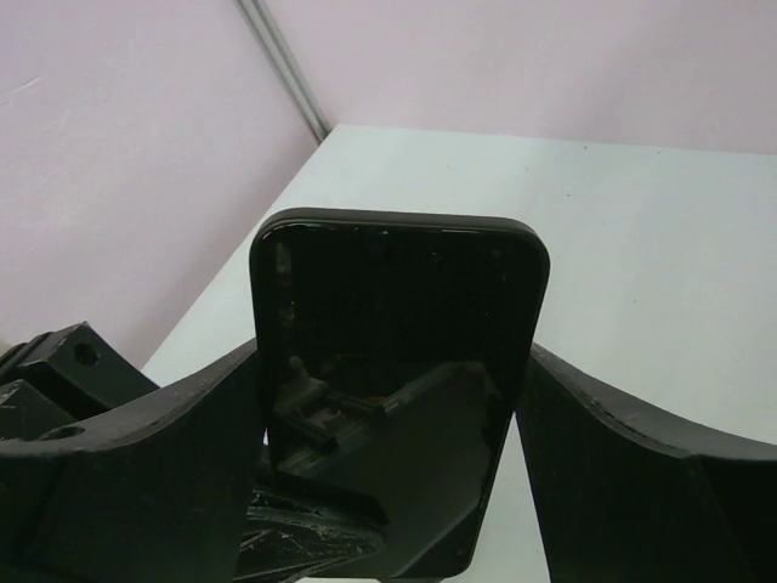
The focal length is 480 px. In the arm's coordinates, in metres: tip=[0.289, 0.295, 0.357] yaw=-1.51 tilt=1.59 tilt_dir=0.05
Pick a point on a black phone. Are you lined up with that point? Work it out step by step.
Black phone: pixel (395, 316)
Spot straight below the gripper: (390, 348)
Gap right in the image ~ 0.012 m
Gap up in the image ~ -0.010 m (as if seen from straight overhead; perspective puts the point's pixel above the landing spot)
Image right, in the arm's axes = (cos(yaw), sin(yaw)) = (cos(-1.51), sin(-1.51)) = (0.061, -0.998)
Image up, in the arm's axes = (-sin(yaw), cos(yaw)) = (0.998, 0.061)
Move = gap right * image right + gap up * image up = 0.012 * (0.061, -0.998) + (-0.010) * (0.998, 0.061) = (-0.009, -0.013) m
Goal = tip + move = (0.289, 0.295) + (-0.009, -0.013) = (0.280, 0.282) m
Length of the move = sqrt((-0.009)**2 + (-0.013)**2) = 0.016 m
Lined up (within 0.02 m)? 0.016 < 0.02, so yes
